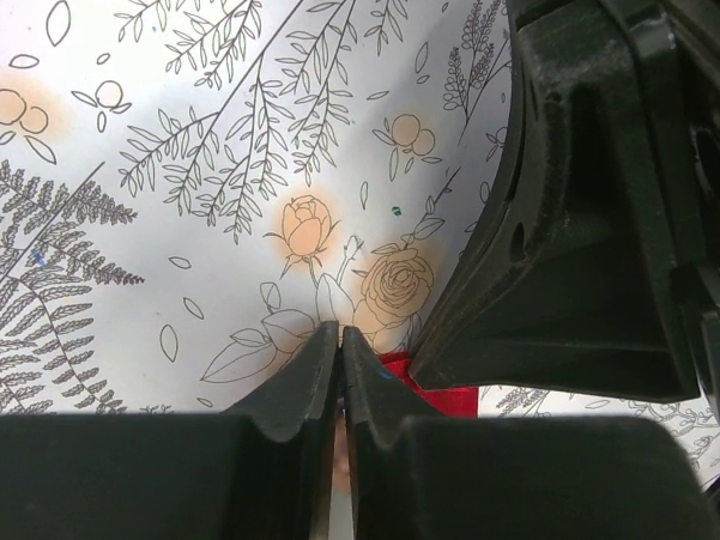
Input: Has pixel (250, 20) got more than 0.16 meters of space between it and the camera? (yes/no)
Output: no
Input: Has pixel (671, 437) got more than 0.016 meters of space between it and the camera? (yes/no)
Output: yes
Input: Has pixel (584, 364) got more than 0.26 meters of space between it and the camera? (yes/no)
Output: no
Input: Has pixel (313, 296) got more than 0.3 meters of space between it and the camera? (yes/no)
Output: no
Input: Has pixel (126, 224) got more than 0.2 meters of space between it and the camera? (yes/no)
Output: no
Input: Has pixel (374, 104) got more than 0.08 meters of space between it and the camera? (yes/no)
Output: yes
